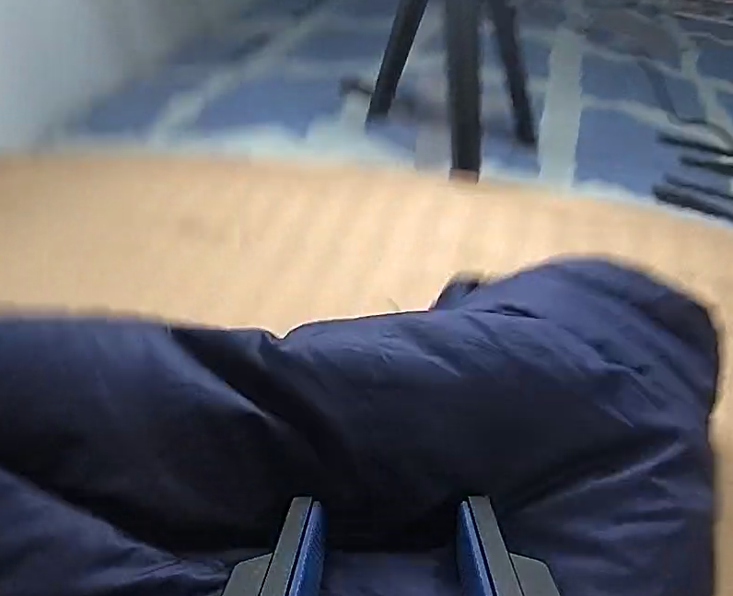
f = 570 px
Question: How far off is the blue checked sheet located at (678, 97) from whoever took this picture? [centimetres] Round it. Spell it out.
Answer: Forty-two centimetres.

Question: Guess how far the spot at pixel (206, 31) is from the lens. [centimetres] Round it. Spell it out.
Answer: Sixty-four centimetres.

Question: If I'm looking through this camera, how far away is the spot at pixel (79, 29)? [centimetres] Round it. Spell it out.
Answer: Forty-eight centimetres.

